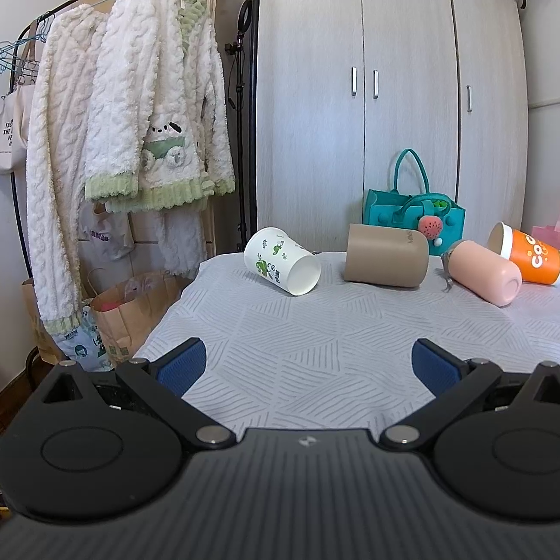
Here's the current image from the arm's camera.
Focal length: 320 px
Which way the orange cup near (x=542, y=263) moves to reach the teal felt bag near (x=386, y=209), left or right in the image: left.
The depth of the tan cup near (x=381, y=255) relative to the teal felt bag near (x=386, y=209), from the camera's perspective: closer.
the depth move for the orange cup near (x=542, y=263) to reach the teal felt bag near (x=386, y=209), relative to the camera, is farther
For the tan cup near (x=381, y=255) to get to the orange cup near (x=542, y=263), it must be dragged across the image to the right.
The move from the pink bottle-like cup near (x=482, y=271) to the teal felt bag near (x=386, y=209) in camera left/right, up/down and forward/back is 0.4 centimeters to the left, 15.7 centimeters up and 47.4 centimeters forward.
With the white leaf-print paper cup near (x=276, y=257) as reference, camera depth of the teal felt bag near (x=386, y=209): farther.
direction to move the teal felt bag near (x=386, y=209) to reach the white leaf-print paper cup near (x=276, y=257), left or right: left
